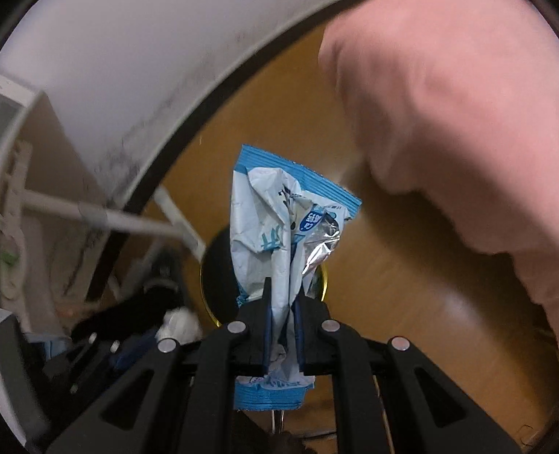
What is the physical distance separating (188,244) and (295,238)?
0.67 m

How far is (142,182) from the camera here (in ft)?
2.59

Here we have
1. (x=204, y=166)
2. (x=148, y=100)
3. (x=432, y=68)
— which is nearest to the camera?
(x=432, y=68)

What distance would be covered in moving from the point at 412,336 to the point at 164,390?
2.232 ft

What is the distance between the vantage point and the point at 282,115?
28.73 inches

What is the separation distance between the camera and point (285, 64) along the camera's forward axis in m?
0.77

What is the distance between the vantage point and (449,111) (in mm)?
185

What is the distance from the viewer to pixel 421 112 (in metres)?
0.21

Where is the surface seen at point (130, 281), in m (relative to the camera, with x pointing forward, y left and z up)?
(0.637, 0.520, -0.188)

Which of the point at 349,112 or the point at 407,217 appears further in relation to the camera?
the point at 407,217

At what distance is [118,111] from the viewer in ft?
1.69

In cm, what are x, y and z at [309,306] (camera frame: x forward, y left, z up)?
(9.3, -1.3, -3.5)

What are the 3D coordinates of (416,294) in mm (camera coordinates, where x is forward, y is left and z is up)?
(527, -386, -190)

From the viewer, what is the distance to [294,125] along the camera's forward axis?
710mm

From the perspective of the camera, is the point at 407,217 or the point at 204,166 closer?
the point at 407,217

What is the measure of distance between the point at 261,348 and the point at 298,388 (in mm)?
67

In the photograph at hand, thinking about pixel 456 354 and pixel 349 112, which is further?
pixel 456 354

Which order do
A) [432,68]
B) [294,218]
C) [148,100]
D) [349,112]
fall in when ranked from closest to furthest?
[294,218] → [432,68] → [349,112] → [148,100]

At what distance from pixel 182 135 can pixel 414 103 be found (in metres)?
0.83

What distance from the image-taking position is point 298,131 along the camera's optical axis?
0.70m

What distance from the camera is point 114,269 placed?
0.91 m

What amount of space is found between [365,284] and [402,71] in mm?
526

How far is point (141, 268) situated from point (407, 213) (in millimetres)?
839
